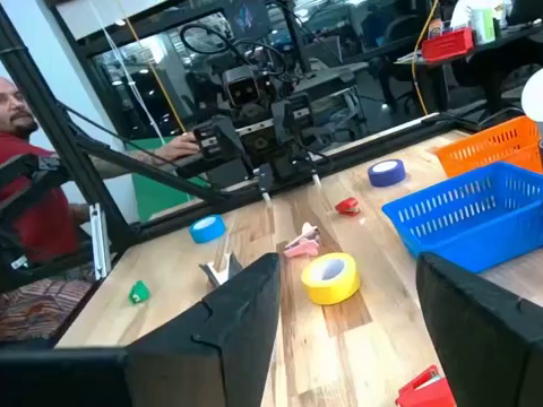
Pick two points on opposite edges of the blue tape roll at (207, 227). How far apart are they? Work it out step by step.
Physical size ≈ 5.8 cm
Opposite edges: (190, 234), (222, 224)
Size in the image = √((222 − 190)² + (234 − 224)²) = 34 px
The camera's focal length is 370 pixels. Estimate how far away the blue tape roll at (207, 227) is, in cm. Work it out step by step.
Depth = focal length × physical size ÷ size in the image = 370 × 5.8 ÷ 34 = 63.1 cm
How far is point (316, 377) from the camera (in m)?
0.30
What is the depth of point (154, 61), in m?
2.87
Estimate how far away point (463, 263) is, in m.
0.33
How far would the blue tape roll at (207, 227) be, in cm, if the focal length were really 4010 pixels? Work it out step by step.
Depth = focal length × physical size ÷ size in the image = 4010 × 5.8 ÷ 34 = 684.1 cm
